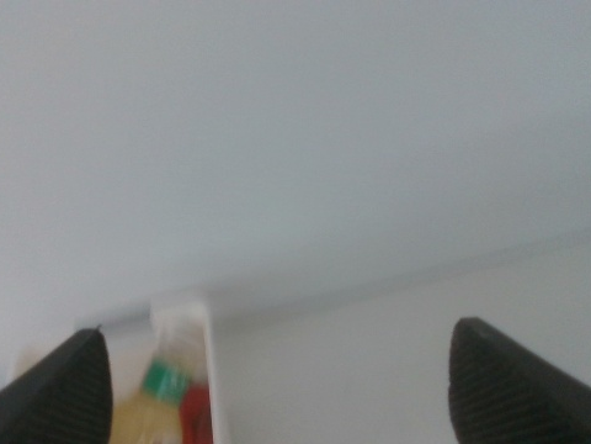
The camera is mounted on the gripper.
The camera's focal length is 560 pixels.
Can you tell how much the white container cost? No, I can't tell its price from the photo.
How much further away from here is the point at pixel <195, 413> than pixel <51, 382>, in cm? Digits only. 40.9
What's the 3D distance pixel <437, 80> to the point at pixel <195, 413>, in cm? Digits only. 36.5
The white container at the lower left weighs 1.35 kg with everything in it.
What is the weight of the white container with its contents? 1.35 kg
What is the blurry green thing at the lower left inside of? A white container.
Report the depth difference of pixel <246, 304> with respect to pixel <437, 80>. In cm, please. Digits only. 14.6
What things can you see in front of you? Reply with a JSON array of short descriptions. ["black gripper fingers", "white container", "green object", "red object", "yellowish object", "pale plain surface"]
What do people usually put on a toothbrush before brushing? Toothpaste.
Distance from pixel <514, 262> to pixel <345, 390>, in cm? Digits only. 26.1
